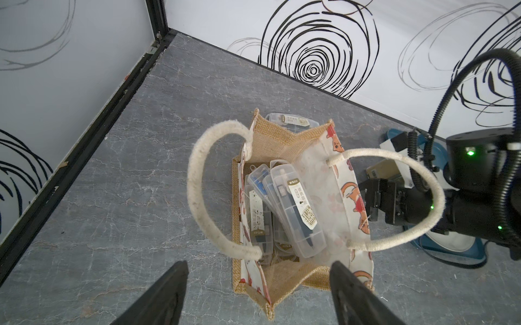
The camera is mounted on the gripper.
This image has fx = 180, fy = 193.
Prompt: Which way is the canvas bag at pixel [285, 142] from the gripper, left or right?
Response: Right

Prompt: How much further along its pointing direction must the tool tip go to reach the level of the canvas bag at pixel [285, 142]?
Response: 19.3 centimeters

